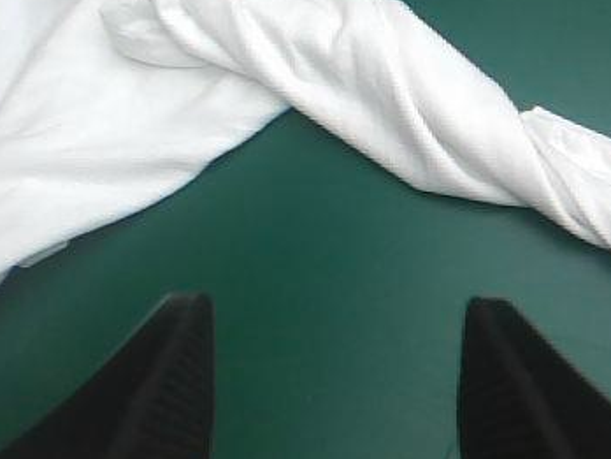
Operator: Give the along-axis distance from the fingertip plane to the whole T-shirt at 32,101. Report lengths in cm.
Robot: 36.9 cm
Operator: Must the end effector translate rightward to align with the whole T-shirt at 32,101? (yes/no)
Robot: no
